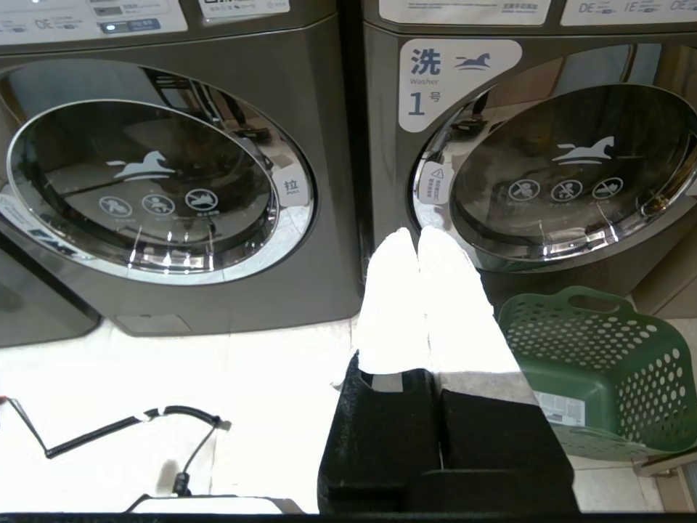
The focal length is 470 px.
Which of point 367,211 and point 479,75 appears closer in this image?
point 479,75

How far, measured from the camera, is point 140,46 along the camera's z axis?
1.861 feet

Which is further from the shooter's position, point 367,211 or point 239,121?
point 367,211

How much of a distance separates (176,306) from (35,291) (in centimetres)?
31.6

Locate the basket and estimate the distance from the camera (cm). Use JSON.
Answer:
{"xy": [600, 363], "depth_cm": 114.0}

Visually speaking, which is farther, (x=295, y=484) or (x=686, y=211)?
(x=295, y=484)

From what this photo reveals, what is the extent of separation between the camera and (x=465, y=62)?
57.6cm

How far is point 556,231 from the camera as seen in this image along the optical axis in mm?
891

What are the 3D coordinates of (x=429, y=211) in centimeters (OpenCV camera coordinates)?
(14.2, -9.1, 83.7)

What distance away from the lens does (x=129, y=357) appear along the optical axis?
50.53 inches

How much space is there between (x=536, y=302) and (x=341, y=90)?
24.20 inches

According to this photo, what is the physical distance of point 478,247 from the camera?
92.2 cm

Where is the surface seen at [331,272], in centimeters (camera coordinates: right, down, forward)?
(-4.0, 2.4, 107.1)

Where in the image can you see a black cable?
[121, 426]

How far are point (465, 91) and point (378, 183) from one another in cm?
23.2

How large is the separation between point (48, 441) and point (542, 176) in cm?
127.3

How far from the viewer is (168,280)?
1.012 meters

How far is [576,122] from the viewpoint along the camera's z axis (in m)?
0.671

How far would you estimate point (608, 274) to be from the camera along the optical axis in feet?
3.464
